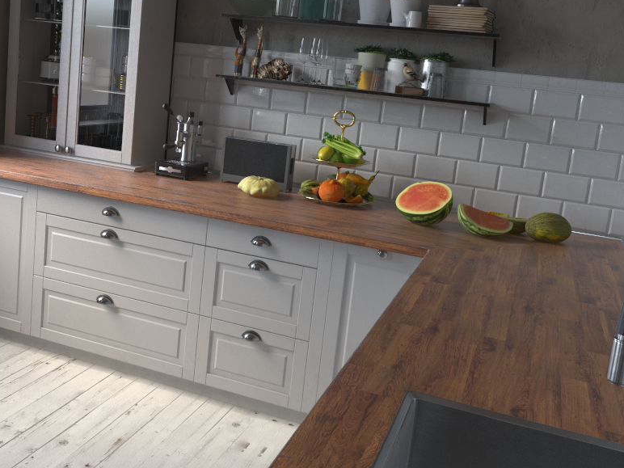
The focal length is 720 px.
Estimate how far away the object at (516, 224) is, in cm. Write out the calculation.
Opposite edges: (496, 213), (527, 219)
True span ~ 12.9 cm
Apparent span = sqrt((527 - 496)**2 + (219 - 213)**2) = 32 px
Depth = focal length * true span / apparent span = 720 * 12.9 / 32 = 290.2 cm
